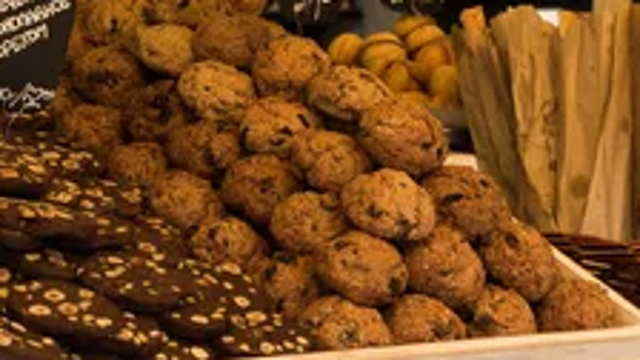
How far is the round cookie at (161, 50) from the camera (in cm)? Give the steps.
Edges: (130, 50), (193, 50)
Physical span ≈ 5.9 cm
Span in pixels = 193 - 130 = 63 px
Focal length ≈ 2040 px
Depth = focal length · physical span / span in pixels = 2040 · 5.9 / 63 = 191.0 cm
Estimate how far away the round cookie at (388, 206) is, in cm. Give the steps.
Edges: (340, 206), (435, 206)
Physical span ≈ 7.8 cm
Span in pixels = 435 - 340 = 95 px
Depth = focal length · physical span / span in pixels = 2040 · 7.8 / 95 = 167.5 cm
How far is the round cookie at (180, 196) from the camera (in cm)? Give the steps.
Edges: (149, 200), (220, 200)
Physical span ≈ 6.1 cm
Span in pixels = 220 - 149 = 71 px
Depth = focal length · physical span / span in pixels = 2040 · 6.1 / 71 = 175.3 cm
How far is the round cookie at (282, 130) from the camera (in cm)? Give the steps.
Edges: (238, 125), (317, 125)
Physical span ≈ 6.9 cm
Span in pixels = 317 - 238 = 79 px
Depth = focal length · physical span / span in pixels = 2040 · 6.9 / 79 = 178.2 cm
